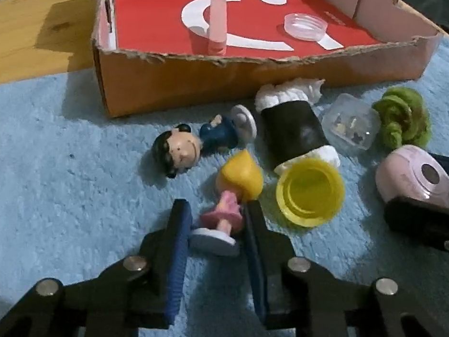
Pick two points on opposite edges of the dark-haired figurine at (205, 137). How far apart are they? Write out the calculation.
Actual size: about 5.3 cm
Edge pixels: (155, 161), (252, 116)
Apparent size = sqrt((252 - 155)^2 + (161 - 116)^2) = 107 px
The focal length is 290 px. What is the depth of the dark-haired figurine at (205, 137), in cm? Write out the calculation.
Distance from the camera = focal length * actual size / apparent size = 290 * 5.3 / 107 = 14.4 cm
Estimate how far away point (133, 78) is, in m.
0.141
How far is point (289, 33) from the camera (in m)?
0.250
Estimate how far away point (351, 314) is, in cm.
6.2
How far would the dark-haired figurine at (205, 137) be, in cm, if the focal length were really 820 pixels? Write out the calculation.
Distance from the camera = focal length * actual size / apparent size = 820 * 5.3 / 107 = 40.6 cm
